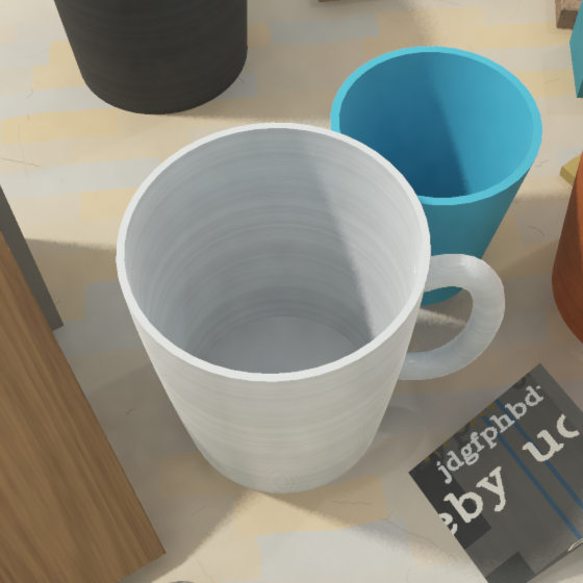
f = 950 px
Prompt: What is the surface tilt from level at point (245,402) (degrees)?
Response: 88

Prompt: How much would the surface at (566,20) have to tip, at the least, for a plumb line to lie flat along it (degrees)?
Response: 0

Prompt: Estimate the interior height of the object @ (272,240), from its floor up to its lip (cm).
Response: 10

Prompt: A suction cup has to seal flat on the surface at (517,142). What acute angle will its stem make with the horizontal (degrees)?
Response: 8

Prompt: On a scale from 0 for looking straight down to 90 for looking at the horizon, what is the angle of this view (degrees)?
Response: 32

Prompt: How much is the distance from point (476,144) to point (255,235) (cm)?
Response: 9

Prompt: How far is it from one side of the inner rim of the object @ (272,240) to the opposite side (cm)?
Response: 8

